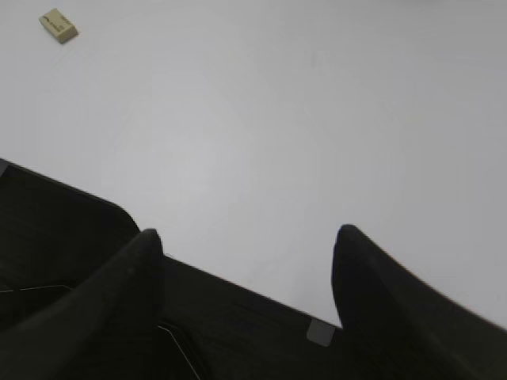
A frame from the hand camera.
> How far from the tips of my gripper is the yellow eraser at <57, 24>?
37.2 centimetres from the fingertips.
